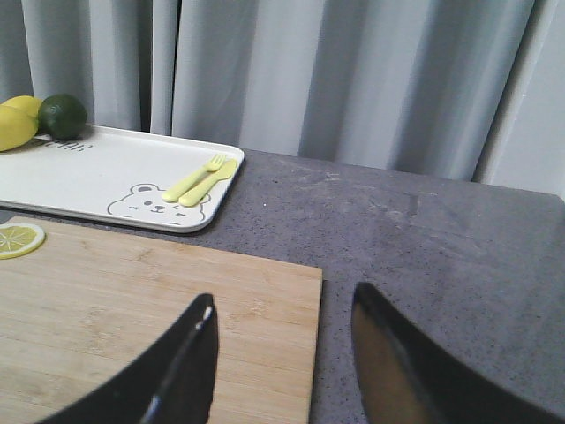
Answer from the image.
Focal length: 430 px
The point at (524, 243) or the point at (81, 129): which one is farther away from the camera?
=> the point at (81, 129)
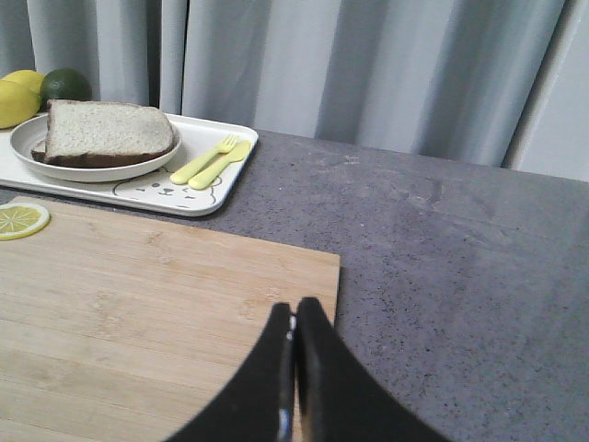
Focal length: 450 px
The point at (562, 229) or the point at (484, 407): which one is farther away from the camera?
=> the point at (562, 229)
